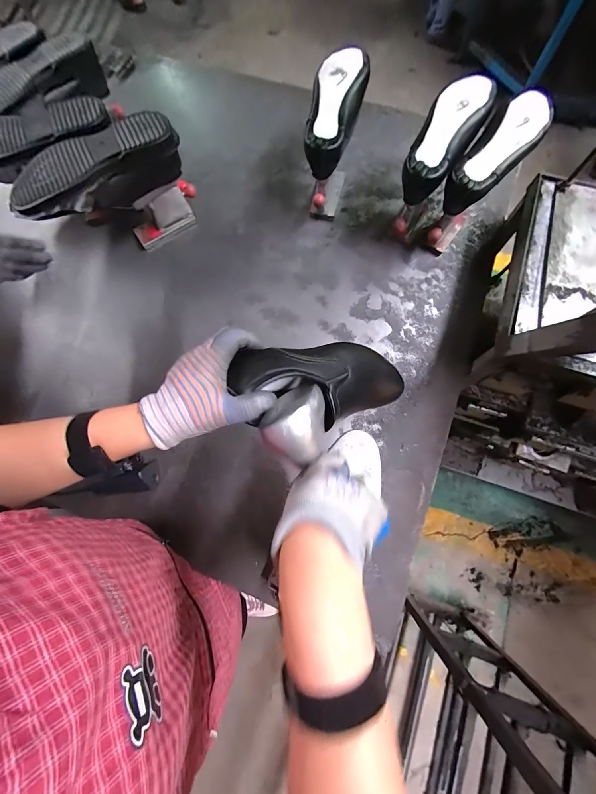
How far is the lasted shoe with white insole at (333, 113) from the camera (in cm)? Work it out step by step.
Opposite edges: (355, 46), (315, 178)
Physical span across the line of sight ≈ 28.4 cm
Span in pixels = √((355 - 315)² + (178 - 46)²) = 138 px
Focal length ≈ 310 px
Depth = focal length · physical span / span in pixels = 310 · 28.4 / 138 = 63.8 cm
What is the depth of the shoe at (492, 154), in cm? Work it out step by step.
Opposite edges: (543, 92), (450, 216)
Physical span across the line of sight ≈ 29.7 cm
Span in pixels = √((543 - 450)² + (216 - 92)²) = 155 px
Depth = focal length · physical span / span in pixels = 310 · 29.7 / 155 = 59.4 cm
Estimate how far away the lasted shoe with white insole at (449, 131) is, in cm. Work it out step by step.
Opposite edges: (485, 75), (403, 202)
Physical span across the line of sight ≈ 29.3 cm
Span in pixels = √((485 - 403)² + (202 - 75)²) = 151 px
Depth = focal length · physical span / span in pixels = 310 · 29.3 / 151 = 60.2 cm
